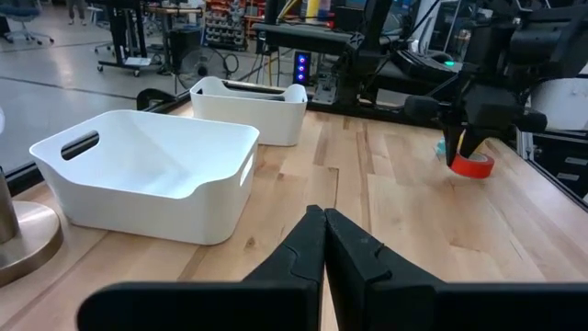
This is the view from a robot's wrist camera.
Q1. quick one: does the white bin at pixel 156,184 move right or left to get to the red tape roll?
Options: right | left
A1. right

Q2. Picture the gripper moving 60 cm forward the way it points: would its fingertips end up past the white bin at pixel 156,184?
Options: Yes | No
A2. Yes

